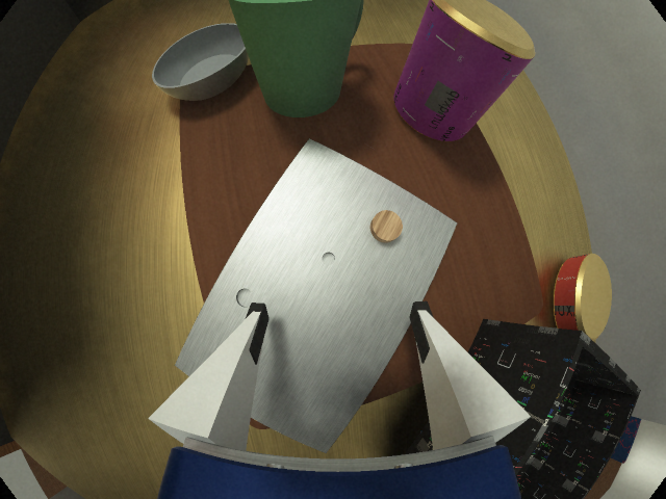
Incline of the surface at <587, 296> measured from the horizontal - 0 deg
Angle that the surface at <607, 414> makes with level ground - 90 deg
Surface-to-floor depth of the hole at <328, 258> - 0.3 centimetres
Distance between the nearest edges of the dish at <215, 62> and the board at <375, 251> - 9.4 centimetres
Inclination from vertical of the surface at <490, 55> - 0 deg
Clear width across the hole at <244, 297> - 1.2 centimetres
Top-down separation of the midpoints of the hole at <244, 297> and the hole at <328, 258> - 5.8 centimetres
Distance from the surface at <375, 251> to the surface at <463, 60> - 13.1 centimetres
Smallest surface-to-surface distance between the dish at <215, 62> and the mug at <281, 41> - 1.6 centimetres
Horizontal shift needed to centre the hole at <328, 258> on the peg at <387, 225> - 4.2 centimetres
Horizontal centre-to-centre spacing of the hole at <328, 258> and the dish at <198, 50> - 21.5 centimetres
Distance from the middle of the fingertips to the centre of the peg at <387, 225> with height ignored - 6.0 centimetres
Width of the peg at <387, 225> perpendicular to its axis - 2.0 centimetres
